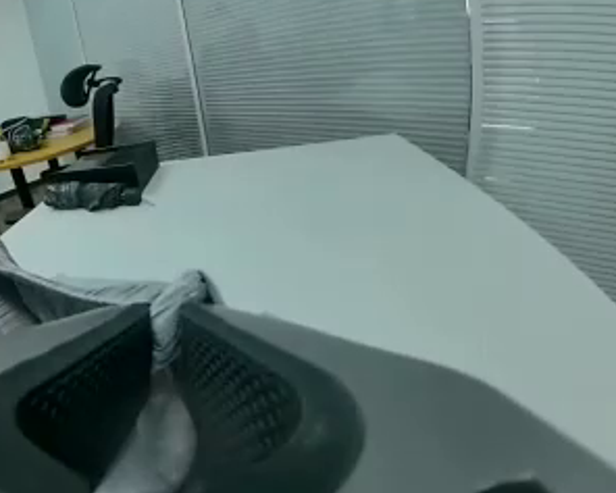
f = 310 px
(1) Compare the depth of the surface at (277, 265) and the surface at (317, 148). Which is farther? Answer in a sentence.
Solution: Of the surface at (277, 265) and the surface at (317, 148), the one farther from the camera is the surface at (317, 148).
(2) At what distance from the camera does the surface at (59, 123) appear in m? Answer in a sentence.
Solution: From where the picture was taken, the surface at (59, 123) is about 1.36 metres away.
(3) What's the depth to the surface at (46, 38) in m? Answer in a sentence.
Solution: The z-distance from the camera to the surface at (46, 38) is 1.54 metres.
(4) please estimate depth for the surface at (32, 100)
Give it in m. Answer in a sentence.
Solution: The photo places the surface at (32, 100) at a depth of 1.92 metres.
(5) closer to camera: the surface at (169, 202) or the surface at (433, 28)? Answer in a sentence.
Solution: Comparing how far the surface at (169, 202) and the surface at (433, 28) are from the camera, the nearer is the surface at (169, 202).
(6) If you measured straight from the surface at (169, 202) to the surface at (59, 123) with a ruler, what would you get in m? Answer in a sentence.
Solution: The surface at (59, 123) lies at a distance from the surface at (169, 202) of about 1.48 metres.
